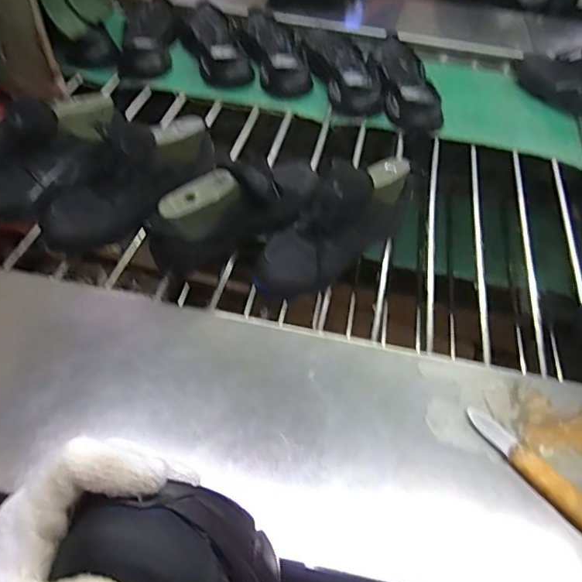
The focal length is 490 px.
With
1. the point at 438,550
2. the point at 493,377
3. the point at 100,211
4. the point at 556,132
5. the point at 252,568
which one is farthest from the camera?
the point at 556,132

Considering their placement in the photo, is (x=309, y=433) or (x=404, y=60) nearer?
(x=309, y=433)

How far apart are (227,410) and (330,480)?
124 mm

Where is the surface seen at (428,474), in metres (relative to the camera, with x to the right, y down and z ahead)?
(0.134, 0.179, 0.477)

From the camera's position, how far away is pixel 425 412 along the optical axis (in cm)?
51.4

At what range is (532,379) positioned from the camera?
54.0 cm

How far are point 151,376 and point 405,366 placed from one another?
0.911ft

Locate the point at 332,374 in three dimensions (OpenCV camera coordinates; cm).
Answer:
(4.6, 9.1, 53.7)

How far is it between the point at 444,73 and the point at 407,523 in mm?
897

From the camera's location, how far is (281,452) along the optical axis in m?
0.482

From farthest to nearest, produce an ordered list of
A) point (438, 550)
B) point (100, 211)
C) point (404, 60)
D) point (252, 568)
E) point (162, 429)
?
point (404, 60)
point (100, 211)
point (162, 429)
point (438, 550)
point (252, 568)

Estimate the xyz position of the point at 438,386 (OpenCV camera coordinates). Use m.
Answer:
(0.161, 0.104, 0.530)

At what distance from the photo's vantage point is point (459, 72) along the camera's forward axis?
101.8 cm

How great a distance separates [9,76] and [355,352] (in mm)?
748

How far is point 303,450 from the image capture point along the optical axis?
0.485 m

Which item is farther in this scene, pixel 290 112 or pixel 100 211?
pixel 290 112

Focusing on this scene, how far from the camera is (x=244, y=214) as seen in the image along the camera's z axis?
631mm

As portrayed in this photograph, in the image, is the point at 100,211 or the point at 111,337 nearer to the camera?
the point at 111,337

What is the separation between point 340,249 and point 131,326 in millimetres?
269

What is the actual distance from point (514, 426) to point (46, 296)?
0.560 meters

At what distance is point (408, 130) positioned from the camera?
0.892m

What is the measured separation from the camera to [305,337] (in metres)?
0.569

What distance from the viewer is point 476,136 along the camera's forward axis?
2.910 ft
